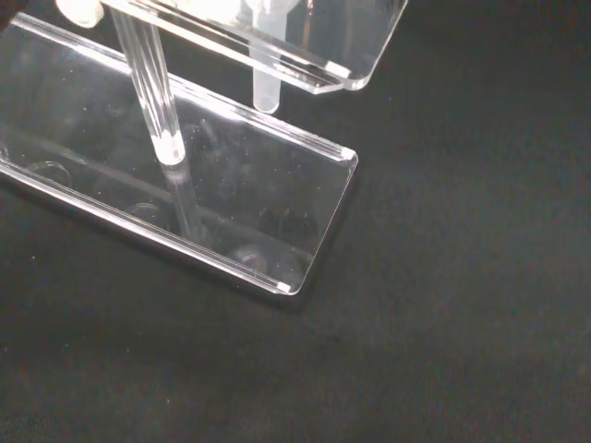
Taking the point at (199, 37) as the reference, how far behind it is the point at (565, 141) in depth (cm)? Roughly is fine. Use a full sentence.
Answer: The depth of the point at (565, 141) minus the depth of the point at (199, 37) comes out to 20 cm.
What's the camera depth reading for the point at (355, 193) (cm)? Roughly is fine. Answer in a sentence.
Answer: The distance between the lens and the point at (355, 193) is 32 cm.
Check: the point at (96, 269) nearer than 10 cm to camera?
Answer: nope
Any idea how far the point at (450, 123) is from the point at (355, 193) (cm)? Roughly is fine. Answer in a sentence.
Answer: The segment joining the point at (450, 123) and the point at (355, 193) has a length of 8 cm.
